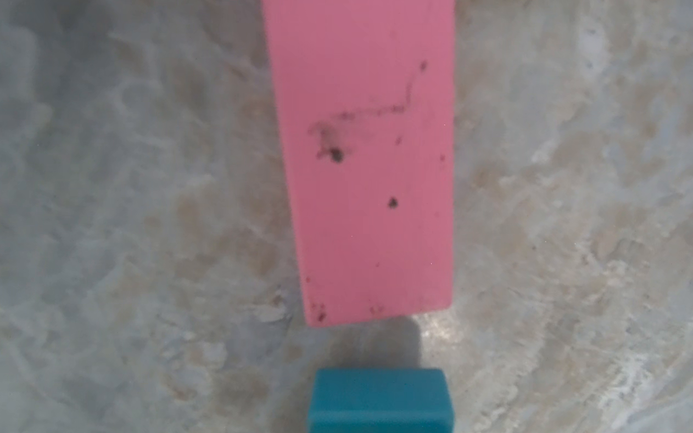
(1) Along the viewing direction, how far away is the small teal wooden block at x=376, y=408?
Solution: about 7 centimeters
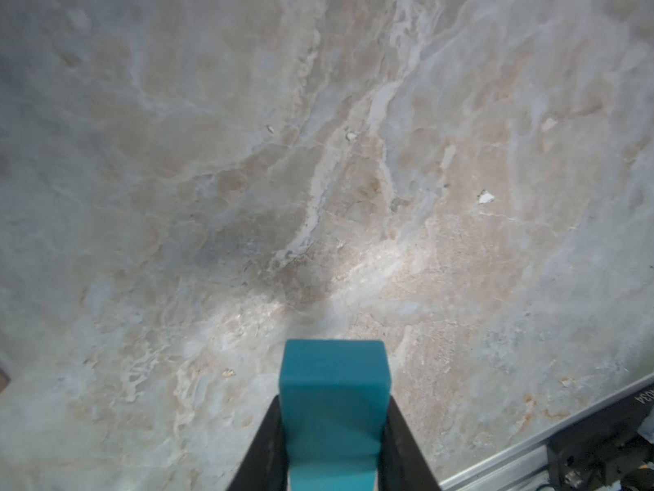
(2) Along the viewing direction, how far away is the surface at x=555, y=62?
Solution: about 12 centimeters
